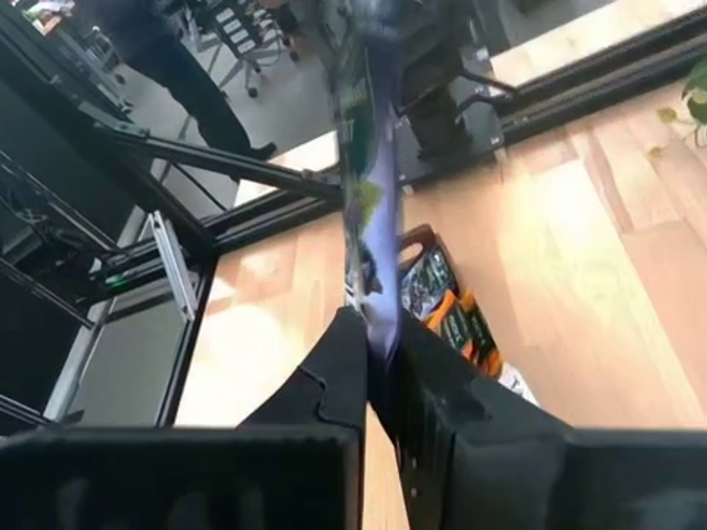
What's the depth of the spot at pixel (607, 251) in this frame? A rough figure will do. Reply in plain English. Depth: 40 cm.
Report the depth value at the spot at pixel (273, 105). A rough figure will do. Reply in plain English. Roughly 300 cm from the viewpoint.
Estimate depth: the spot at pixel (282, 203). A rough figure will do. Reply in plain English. 66 cm, roughly.
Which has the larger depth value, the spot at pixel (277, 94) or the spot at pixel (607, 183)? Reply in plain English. Looks like the spot at pixel (277, 94).
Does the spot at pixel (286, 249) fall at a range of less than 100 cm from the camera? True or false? True
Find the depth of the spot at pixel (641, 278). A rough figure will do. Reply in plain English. Estimated at 37 cm.
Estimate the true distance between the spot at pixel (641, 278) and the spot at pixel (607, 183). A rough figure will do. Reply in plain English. Best guess: 11 cm.
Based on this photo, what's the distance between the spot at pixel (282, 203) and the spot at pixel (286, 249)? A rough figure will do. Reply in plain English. About 8 cm, straight-line.
